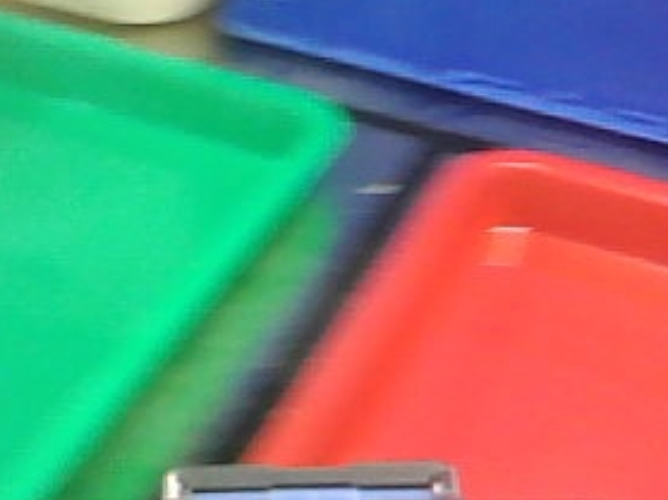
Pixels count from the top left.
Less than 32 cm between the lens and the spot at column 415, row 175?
No
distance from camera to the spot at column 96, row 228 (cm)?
Around 52.4 cm
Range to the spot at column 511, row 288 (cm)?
Around 50.7 cm
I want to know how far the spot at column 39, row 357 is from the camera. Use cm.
Around 45.3 cm
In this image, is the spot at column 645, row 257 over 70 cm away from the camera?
No
